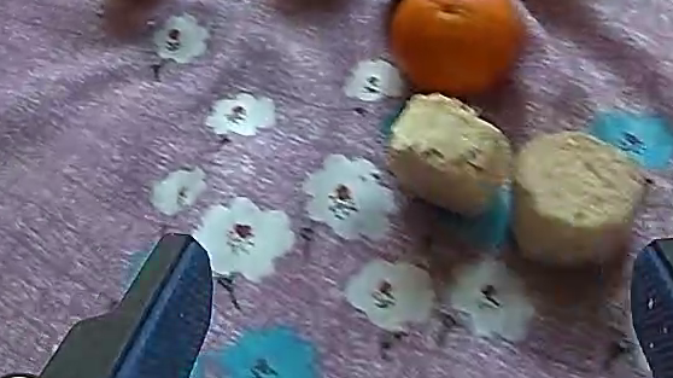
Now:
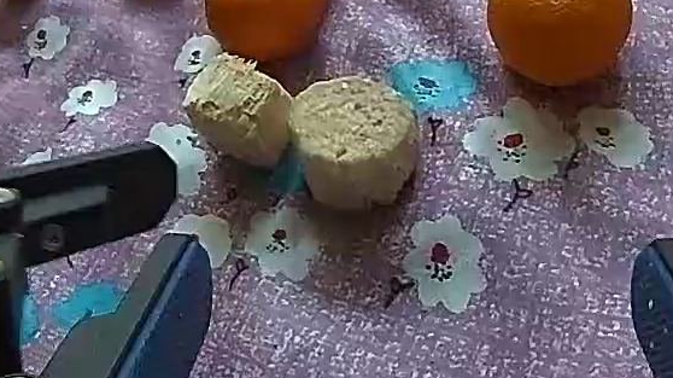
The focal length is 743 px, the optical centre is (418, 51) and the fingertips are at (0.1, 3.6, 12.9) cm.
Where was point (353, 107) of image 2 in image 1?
[583, 166]
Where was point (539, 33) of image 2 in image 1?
out of view
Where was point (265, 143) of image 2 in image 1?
[485, 195]
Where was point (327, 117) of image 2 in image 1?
[559, 176]
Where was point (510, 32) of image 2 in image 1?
out of view
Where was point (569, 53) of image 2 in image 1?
out of view
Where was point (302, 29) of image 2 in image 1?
[499, 69]
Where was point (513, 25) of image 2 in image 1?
out of view
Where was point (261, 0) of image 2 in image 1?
[470, 37]
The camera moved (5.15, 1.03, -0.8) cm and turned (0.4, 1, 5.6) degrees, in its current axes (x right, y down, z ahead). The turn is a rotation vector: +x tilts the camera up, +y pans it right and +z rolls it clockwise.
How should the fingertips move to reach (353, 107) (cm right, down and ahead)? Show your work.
Same point in image 1: (583, 166)
Lens distortion: small
With the camera's turn undone = (583, 166) rotated by (-0.4, -1, -5.6) degrees = (580, 155)
Disparity in x = 580 − 353 = 227 px
Pixels from centre = 580 − 418 = 162 px
Depth = (focal length × move right − pixels from centre × move ahead) ÷ disparity = (743 × 5.15 − 162 × (-0.8)) ÷ 227 = (3826.45 − (-129.6)) ÷ 227 = 3956.05 ÷ 227 = 17.4 cm
Right of the camera = (x − centre x) × depth ÷ focal length = (353 − 418) × 17.4 ÷ 743 = -1.5 cm
Down from the camera = (y − centre y) × depth ÷ focal length = (107 − 51) × 17.4 ÷ 743 = 1.3 cm
From the fingertips = (right, down, depth) − fingertips = (-1.5, 1.3, 17.4) − (0.1, 3.6, 12.9) = (-1.6, -2.3, 4.5) cm
Would the fingertips close on that exact spot? no
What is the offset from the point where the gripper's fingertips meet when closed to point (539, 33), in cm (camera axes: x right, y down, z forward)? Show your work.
Same point in image 1: out of view, so can't triangulate
Estimated depth ≈ 17.2 cm
Right of the camera = (x − centre x) × depth ÷ focal length = (539 − 418) × 17.2 ÷ 743 = 2.8 cm
Down from the camera = (y − centre y) × depth ÷ focal length = (33 − 51) × 17.2 ÷ 743 = -0.4 cm
From the fingertips = (right, down, depth) − fingertips = (2.8, -0.4, 17.2) − (0.1, 3.6, 12.9) = (2.7, -4.0, 4.3) cm
Would the fingertips close on that exact spot? no
